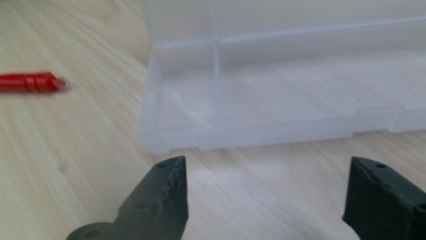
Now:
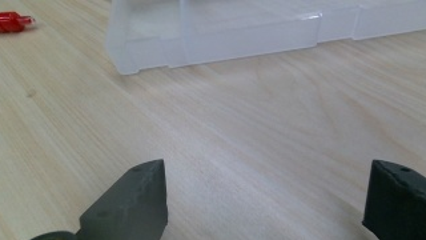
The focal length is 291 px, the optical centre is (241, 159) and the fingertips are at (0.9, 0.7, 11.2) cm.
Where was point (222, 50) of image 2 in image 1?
[255, 138]
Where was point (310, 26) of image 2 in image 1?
[347, 121]
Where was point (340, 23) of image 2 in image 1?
[378, 119]
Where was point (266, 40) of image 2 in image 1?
[301, 132]
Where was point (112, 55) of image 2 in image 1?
[144, 137]
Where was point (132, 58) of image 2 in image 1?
[164, 140]
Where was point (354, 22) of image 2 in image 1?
[394, 118]
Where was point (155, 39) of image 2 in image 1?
[187, 126]
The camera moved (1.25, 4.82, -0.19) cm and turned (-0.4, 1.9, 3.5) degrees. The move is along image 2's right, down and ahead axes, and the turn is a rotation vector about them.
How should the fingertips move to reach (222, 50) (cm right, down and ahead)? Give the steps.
Same point in image 1: (255, 138)
Lens distortion: small
Corrected for the turn = (255, 138) rotated by (0.4, -1.9, -3.5) degrees = (244, 135)
Parallax in y = 135 - 50 = 85 px
Pixels from centre = 135 - 159 = -24 px
Depth = (focal length * move down - pixels from centre * move ahead) / parallax = (291 * 4.82 - (-24) * (-0.19)) / 85 = (1402.62 - 4.56) / 85 = 1398.06 / 85 = 16.4 cm
Right of the camera = (x - centre x) * depth / focal length = (222 - 241) * 16.4 / 291 = -1.1 cm
Down from the camera = (y - centre y) * depth / focal length = (50 - 159) * 16.4 / 291 = -6.1 cm
Offset = (right, down, depth) - fingertips = (-1.1, -6.1, 16.4) - (0.9, 0.7, 11.2) = (-2.0, -6.8, 5.2) cm
Would closing now pinch that exact spot? no
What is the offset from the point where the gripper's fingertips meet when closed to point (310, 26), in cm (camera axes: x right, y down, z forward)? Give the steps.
Same point in image 1: (347, 121)
Lens distortion: small
Corrected for the turn = (347, 121) rotated by (0.4, -1.9, -3.5) degrees = (334, 113)
Parallax in y = 113 - 26 = 87 px
Pixels from centre = 113 - 159 = -46 px
Depth = (focal length * move down - pixels from centre * move ahead) / parallax = (291 * 4.82 - (-46) * (-0.19)) / 87 = (1402.62 - 8.74) / 87 = 1393.88 / 87 = 16.0 cm
Right of the camera = (x - centre x) * depth / focal length = (310 - 241) * 16.0 / 291 = 3.8 cm
Down from the camera = (y - centre y) * depth / focal length = (26 - 159) * 16.0 / 291 = -7.3 cm
Offset = (right, down, depth) - fingertips = (3.8, -7.3, 16.0) - (0.9, 0.7, 11.2) = (2.9, -8.0, 4.8) cm
Would closing now pinch that exact spot? no
